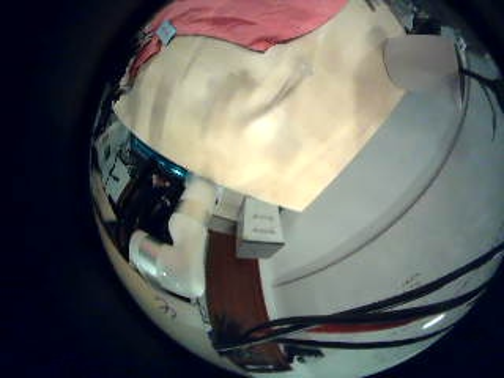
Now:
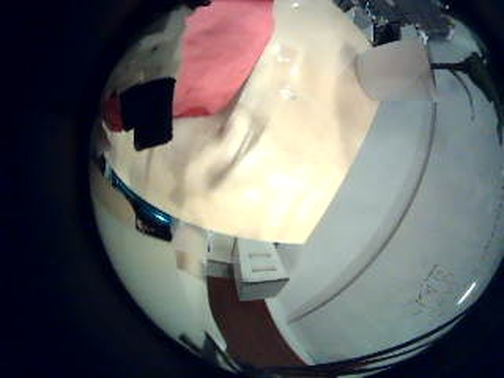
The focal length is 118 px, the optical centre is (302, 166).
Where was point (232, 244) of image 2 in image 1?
[240, 203]
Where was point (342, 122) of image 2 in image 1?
[360, 102]
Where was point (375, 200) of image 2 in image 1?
[381, 190]
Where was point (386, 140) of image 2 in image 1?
[408, 134]
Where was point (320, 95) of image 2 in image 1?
[340, 71]
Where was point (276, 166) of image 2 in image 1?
[285, 134]
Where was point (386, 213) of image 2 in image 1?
[388, 206]
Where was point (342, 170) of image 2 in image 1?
[351, 151]
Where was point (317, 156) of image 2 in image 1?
[327, 132]
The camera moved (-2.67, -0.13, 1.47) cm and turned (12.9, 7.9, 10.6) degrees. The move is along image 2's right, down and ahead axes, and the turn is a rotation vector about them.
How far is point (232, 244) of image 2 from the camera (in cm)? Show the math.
Match in image 1: (240, 203)
Lens distortion: too large to triangulate
Depth ≈ 106.9 cm
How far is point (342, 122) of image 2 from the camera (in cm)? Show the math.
Match in image 1: (360, 102)
Lens distortion: too large to triangulate
Depth ≈ 30.2 cm
